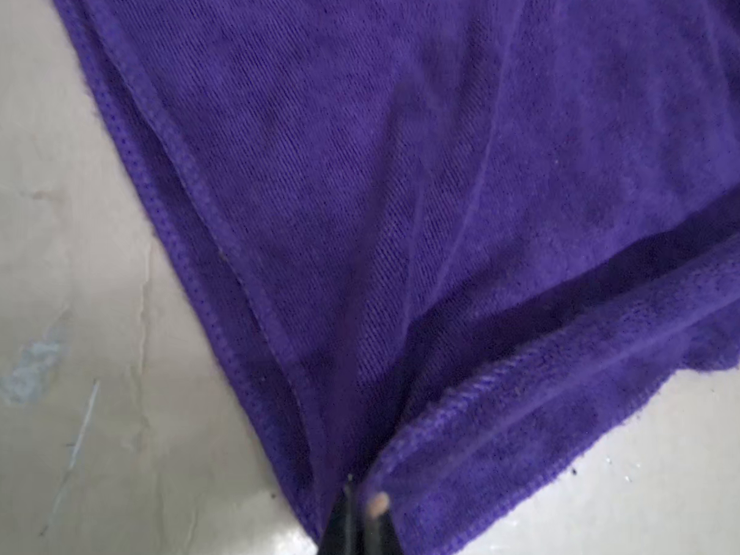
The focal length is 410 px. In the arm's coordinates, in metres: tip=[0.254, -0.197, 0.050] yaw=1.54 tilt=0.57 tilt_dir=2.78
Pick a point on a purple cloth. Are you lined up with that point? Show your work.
Purple cloth: at (500, 183)
Spot straight below the gripper: (340, 438)
Gap right in the image ≈ 0.057 m
Gap up in the image ≈ 0.074 m
Image right, in the arm's axes = (cos(yaw), sin(yaw)) = (cos(1.54), sin(1.54)) = (0.031, 1.000)
Image up, in the arm's axes = (-sin(yaw), cos(yaw)) = (-1.000, 0.031)
Move = gap right × image right + gap up × image up = 0.057 × (0.031, 1.000) + 0.074 × (-1.000, 0.031) = (-0.072, 0.059) m
New position = tip + move = (0.254, -0.197) + (-0.072, 0.059) = (0.182, -0.138) m
Length of the move = √((-0.072)² + 0.059²) = 0.093 m
Lined up (within 0.02 m)? 0.093 ≥ 0.02, so no
